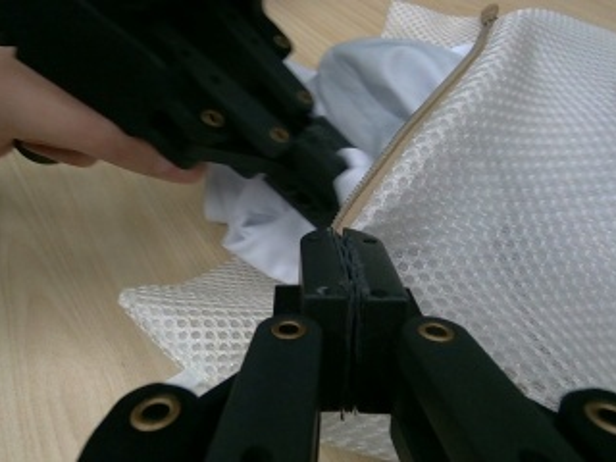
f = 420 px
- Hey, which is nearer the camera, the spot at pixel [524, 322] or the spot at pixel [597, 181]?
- The spot at pixel [524, 322].
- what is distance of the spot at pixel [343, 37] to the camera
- 0.309 meters.
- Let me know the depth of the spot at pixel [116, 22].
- 0.109 meters.
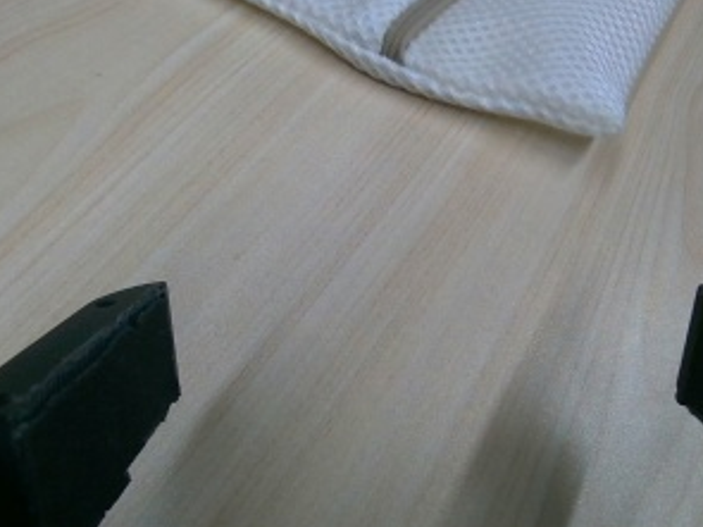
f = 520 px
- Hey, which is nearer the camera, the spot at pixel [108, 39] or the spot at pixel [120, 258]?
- The spot at pixel [120, 258].
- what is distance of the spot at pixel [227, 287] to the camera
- 0.124 meters.
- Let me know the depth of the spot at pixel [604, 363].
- 0.119 meters.
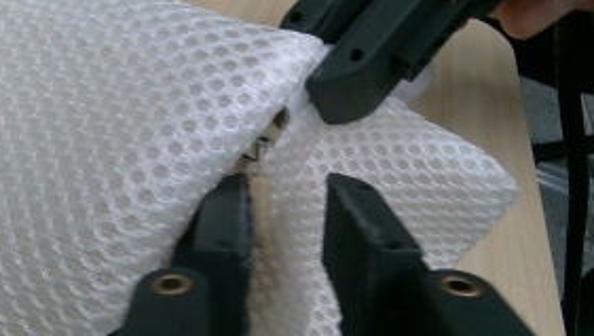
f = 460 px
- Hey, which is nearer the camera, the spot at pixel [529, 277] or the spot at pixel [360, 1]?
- The spot at pixel [360, 1].
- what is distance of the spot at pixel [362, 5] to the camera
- 0.112 meters.
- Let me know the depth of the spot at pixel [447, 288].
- 0.067 meters.
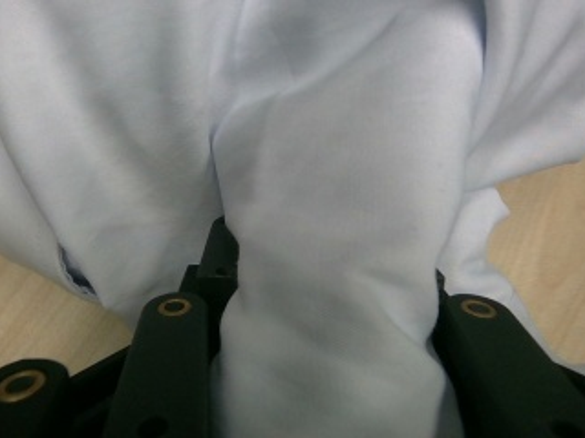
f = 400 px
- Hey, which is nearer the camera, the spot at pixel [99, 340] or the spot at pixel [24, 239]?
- The spot at pixel [24, 239].
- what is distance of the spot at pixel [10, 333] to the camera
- 0.124 meters.
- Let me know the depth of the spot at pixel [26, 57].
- 0.075 meters.
